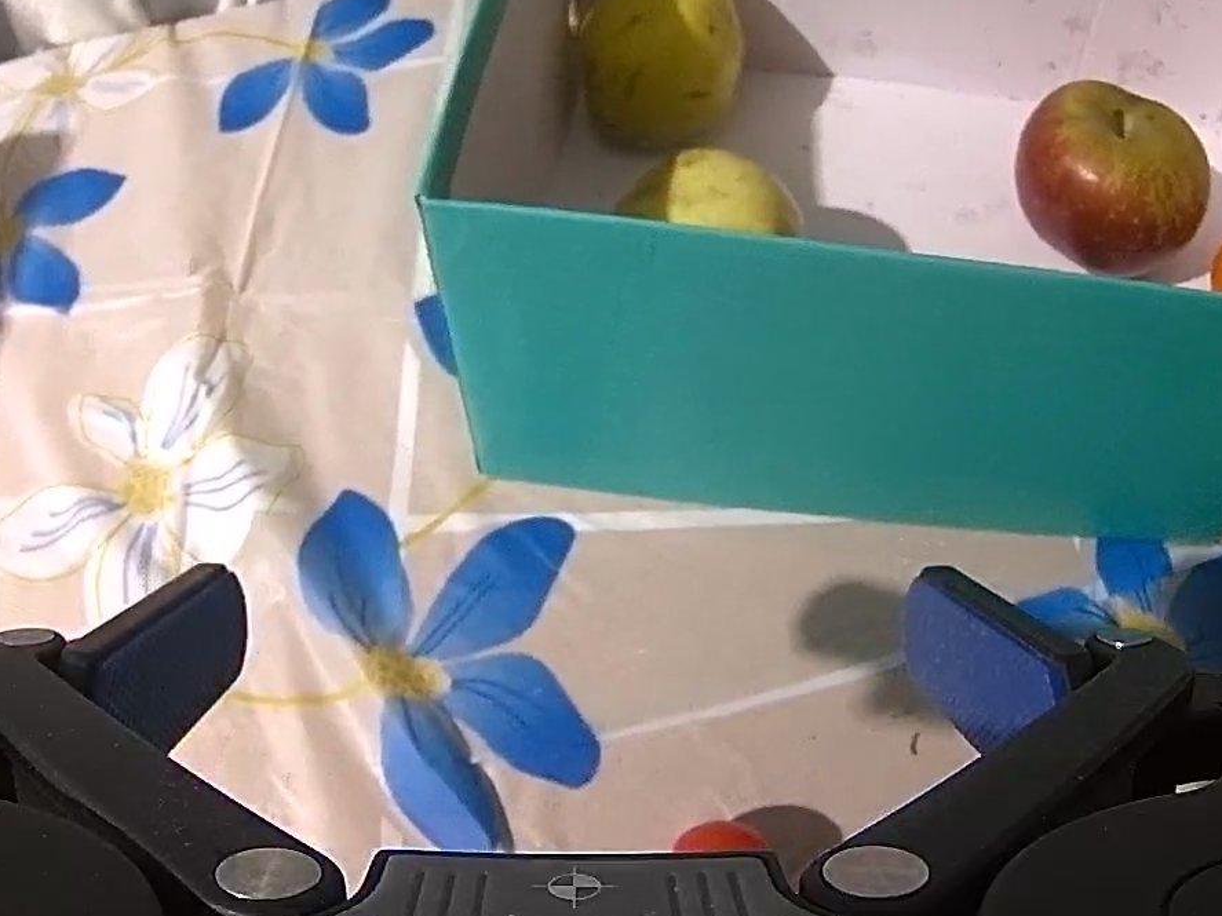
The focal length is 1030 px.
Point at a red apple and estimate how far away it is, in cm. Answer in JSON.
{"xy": [1115, 177], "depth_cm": 29.4}
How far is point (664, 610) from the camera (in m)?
0.269
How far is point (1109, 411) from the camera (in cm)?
22.2
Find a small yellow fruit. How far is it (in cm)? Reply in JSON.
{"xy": [663, 40], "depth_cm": 34.3}
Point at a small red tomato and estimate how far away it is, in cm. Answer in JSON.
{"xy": [708, 829], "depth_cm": 21.9}
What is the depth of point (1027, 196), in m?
0.323
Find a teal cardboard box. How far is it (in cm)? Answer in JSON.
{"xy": [900, 364], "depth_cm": 22.1}
